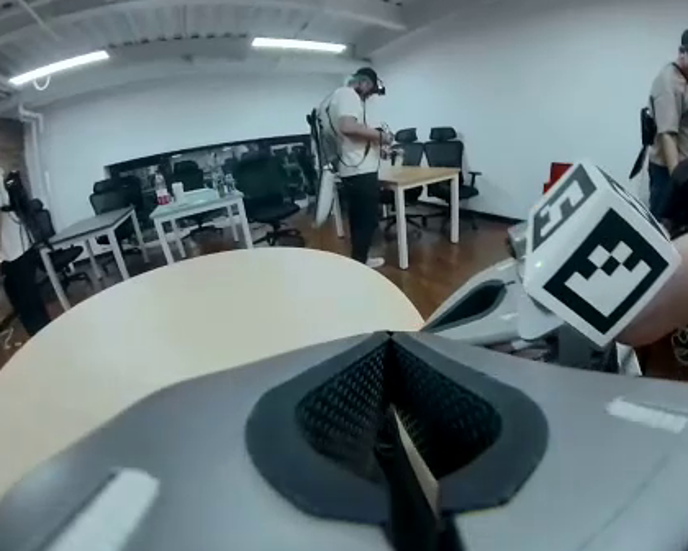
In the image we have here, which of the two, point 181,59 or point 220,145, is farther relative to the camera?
point 220,145

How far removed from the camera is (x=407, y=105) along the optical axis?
303.7 centimetres

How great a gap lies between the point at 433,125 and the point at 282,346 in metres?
3.491

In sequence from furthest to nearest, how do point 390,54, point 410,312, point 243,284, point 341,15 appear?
point 390,54, point 341,15, point 243,284, point 410,312

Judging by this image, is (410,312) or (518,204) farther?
(518,204)

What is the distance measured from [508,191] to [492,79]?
1.358 meters

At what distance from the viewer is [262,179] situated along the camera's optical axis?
2.751 m

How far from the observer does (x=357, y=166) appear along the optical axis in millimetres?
1493

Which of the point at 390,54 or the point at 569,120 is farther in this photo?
the point at 390,54

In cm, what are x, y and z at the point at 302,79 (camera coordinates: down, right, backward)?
(-341.7, -89.9, -355.9)

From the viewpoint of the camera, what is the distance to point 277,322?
496mm

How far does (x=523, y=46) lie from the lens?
1.389 metres

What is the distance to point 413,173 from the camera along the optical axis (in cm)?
205.7

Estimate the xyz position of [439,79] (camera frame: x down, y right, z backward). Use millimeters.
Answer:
(-2537, 1199, -2392)

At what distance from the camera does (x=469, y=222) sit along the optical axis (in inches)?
107.82

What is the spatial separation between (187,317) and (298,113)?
14.684 feet

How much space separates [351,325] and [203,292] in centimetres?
40.9

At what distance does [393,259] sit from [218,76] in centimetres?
398.9

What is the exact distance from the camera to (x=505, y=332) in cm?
15.0

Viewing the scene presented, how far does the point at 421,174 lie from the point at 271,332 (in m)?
1.926

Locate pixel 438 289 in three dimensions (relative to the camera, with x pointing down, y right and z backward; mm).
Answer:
(119, 671, -1721)

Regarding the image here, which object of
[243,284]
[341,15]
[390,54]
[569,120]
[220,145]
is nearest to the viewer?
[243,284]

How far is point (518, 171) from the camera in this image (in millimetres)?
2160
